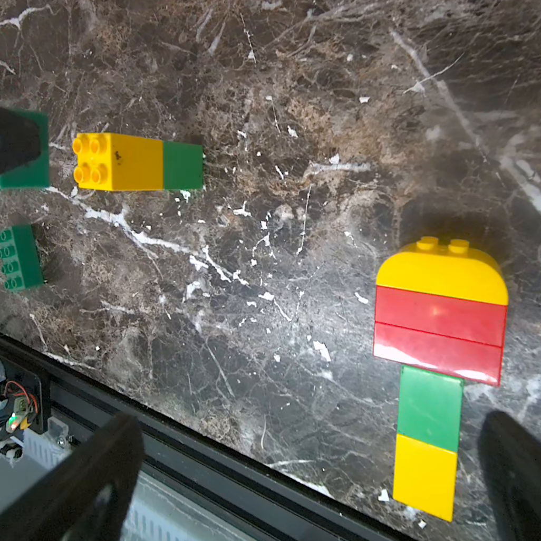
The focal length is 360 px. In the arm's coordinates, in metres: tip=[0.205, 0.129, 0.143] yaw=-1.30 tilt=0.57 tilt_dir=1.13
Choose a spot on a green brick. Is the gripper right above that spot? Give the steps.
Green brick: pixel (430, 393)
Where the gripper would land: (399, 312)
Error right in the picture ≈ 0.017 m
Error up in the picture ≈ -0.038 m
Picture right, in the arm's axes = (cos(yaw), sin(yaw)) = (cos(-1.30), sin(-1.30)) = (0.267, -0.964)
Picture up, in the arm's axes = (-sin(yaw), cos(yaw)) = (0.964, 0.267)
Move = error right × picture right + error up × picture up = 0.017 × (0.267, -0.964) + (-0.038) × (0.964, 0.267) = (-0.032, -0.027) m
Goal = tip + move = (0.205, 0.129) + (-0.032, -0.027) = (0.173, 0.102) m
Length of the move = √((-0.032)² + (-0.027)²) = 0.042 m
Lined up (within 0.02 m)? 0.042 ≥ 0.02, so no
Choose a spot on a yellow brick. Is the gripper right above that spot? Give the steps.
Yellow brick: pixel (426, 465)
Where the gripper would land: (399, 312)
Error right in the picture ≈ 0.017 m
Error up in the picture ≈ -0.077 m
Picture right, in the arm's axes = (cos(yaw), sin(yaw)) = (cos(-1.30), sin(-1.30)) = (0.267, -0.964)
Picture up, in the arm's axes = (-sin(yaw), cos(yaw)) = (0.964, 0.267)
Move = error right × picture right + error up × picture up = 0.017 × (0.267, -0.964) + (-0.077) × (0.964, 0.267) = (-0.070, -0.037) m
Goal = tip + move = (0.205, 0.129) + (-0.070, -0.037) = (0.135, 0.092) m
Length of the move = √((-0.070)² + (-0.037)²) = 0.079 m
Lined up (within 0.02 m)? 0.079 ≥ 0.02, so no
